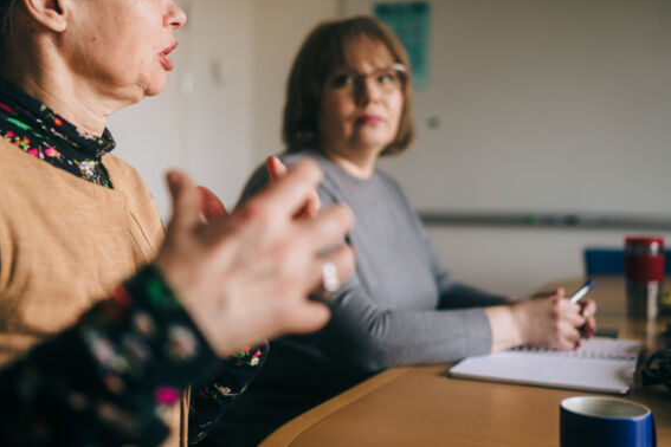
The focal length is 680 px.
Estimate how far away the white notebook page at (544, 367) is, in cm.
113.3
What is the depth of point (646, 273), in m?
1.59
